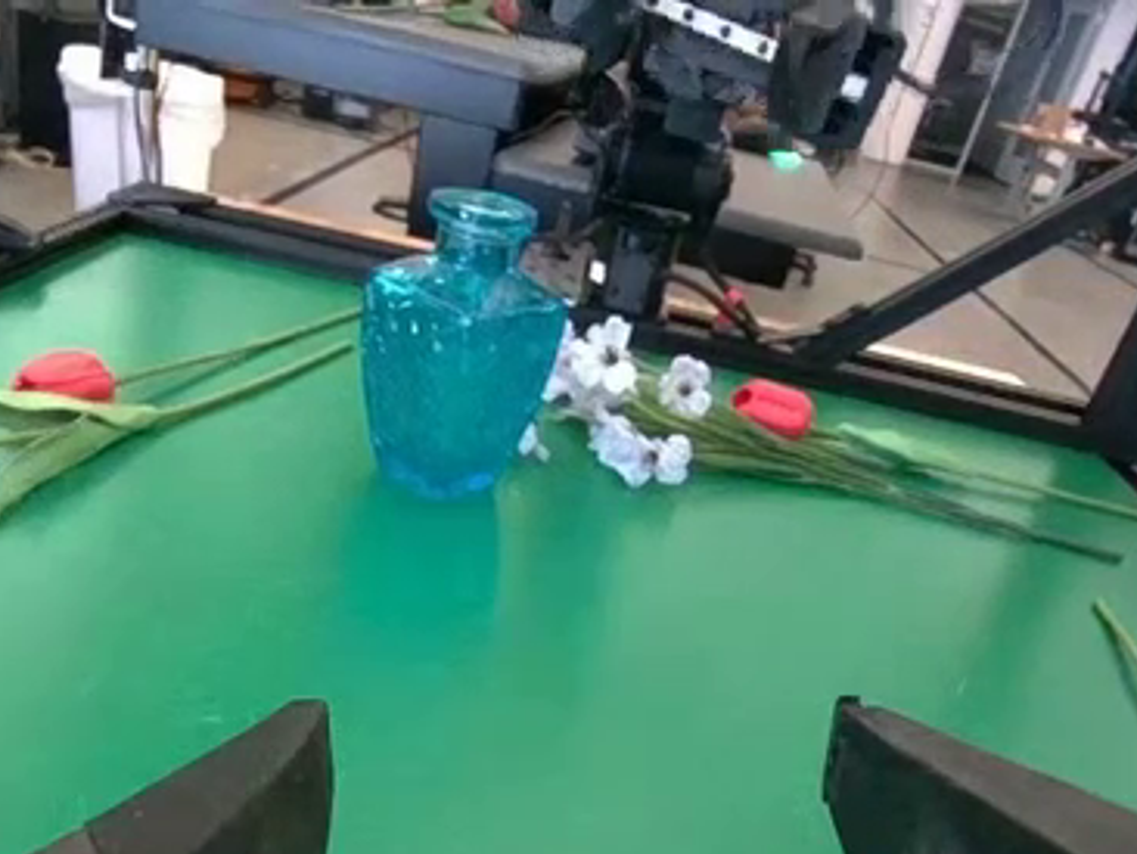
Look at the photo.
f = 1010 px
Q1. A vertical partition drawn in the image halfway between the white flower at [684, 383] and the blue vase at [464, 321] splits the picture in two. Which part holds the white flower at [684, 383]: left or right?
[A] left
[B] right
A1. B

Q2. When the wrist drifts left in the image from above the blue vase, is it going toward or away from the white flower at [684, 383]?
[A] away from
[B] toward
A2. A

